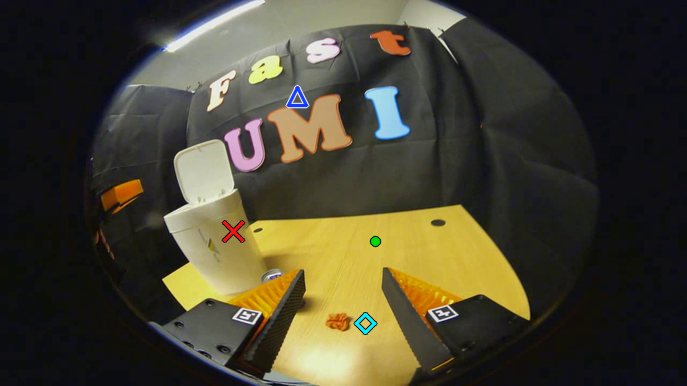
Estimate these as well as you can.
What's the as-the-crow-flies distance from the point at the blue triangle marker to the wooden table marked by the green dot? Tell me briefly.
Looks like 84.8 cm.
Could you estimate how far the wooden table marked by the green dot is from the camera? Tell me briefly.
Close to 52.4 cm.
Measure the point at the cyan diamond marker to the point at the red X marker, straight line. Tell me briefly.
About 33.9 cm apart.
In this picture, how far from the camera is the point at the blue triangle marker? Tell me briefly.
The camera is 71.5 cm from the point at the blue triangle marker.
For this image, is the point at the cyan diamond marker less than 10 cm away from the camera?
no
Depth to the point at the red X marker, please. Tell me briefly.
The camera is 33.7 cm from the point at the red X marker.
